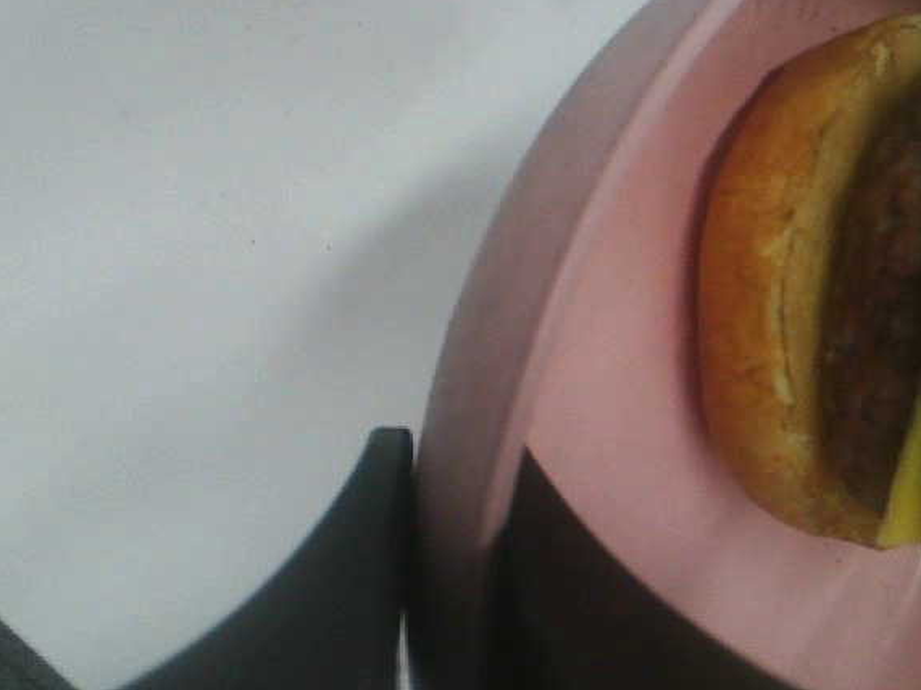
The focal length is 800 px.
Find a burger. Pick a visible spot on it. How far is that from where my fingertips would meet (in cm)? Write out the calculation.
Where the fingertips would meet: pixel (436, 483), depth ≈ 12.0 cm
Burger: pixel (823, 290), depth ≈ 13.2 cm
Forward = object depth − fingertip depth = 13.2 − 12.0 = 1.2 cm
Right of the fingertips ≈ 6.3 cm
Down from the fingertips ≈ -2.9 cm
Distance = √(forward² + right² + down²) = √(1.2² + 6.3² + (-2.9)²) = 7.0 cm
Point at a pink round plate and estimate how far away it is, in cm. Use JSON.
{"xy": [595, 321], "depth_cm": 13.9}
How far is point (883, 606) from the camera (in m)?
0.185
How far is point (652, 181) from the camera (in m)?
0.141
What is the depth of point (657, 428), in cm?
15.0
